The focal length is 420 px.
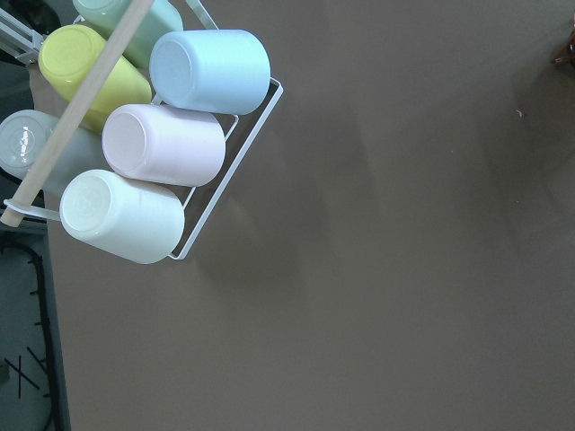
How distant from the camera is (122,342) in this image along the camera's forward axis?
483mm

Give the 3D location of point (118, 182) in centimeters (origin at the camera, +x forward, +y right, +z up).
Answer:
(32.8, -13.4, 2.8)

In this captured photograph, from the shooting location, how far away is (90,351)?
0.491 meters

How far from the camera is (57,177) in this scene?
0.374 meters

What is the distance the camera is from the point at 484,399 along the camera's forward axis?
1.295 ft

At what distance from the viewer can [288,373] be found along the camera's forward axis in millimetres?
437

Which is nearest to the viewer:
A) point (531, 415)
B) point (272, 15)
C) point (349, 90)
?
point (531, 415)

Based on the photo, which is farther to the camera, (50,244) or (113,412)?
(50,244)

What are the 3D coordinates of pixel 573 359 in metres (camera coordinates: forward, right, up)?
(0.383, 0.263, -0.131)

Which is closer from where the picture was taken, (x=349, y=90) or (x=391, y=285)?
(x=391, y=285)

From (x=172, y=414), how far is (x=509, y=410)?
13.55 inches

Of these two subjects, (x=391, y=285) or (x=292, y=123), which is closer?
(x=391, y=285)

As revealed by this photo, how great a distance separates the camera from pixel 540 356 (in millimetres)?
389

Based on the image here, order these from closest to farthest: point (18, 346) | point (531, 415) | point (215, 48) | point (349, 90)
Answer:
point (215, 48) < point (531, 415) < point (349, 90) < point (18, 346)

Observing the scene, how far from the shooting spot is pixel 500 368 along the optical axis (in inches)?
15.56

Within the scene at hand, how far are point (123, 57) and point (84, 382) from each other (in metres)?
0.365

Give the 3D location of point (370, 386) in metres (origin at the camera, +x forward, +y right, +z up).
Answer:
(0.418, 0.083, -0.169)

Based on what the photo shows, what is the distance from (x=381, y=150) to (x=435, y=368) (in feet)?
0.744

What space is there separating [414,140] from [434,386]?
0.248 metres

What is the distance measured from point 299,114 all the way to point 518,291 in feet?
0.947

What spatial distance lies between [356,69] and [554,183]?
23.3 cm

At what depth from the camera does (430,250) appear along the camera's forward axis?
42.2 centimetres

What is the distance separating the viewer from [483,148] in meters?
0.423
